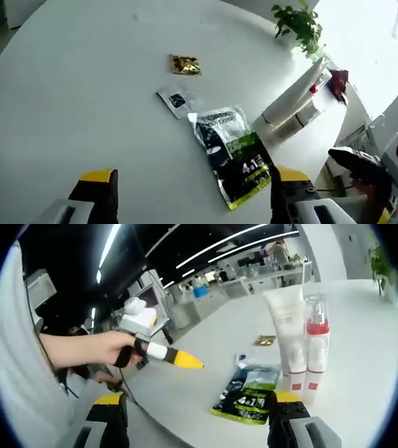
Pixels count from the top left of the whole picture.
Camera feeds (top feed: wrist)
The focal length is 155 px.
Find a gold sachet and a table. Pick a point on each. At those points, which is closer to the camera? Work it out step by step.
Gold sachet: pixel (185, 64), depth: about 33.1 cm
Table: pixel (67, 86), depth: about 19.8 cm
Compare the depths: 19.8 < 33.1
Closer to the camera: table
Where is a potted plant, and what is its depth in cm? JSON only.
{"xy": [300, 23], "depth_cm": 66.7}
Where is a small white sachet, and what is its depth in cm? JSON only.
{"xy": [176, 100], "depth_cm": 26.2}
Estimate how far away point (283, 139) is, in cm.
24.7
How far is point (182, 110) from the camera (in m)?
0.254
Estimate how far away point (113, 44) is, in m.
0.299
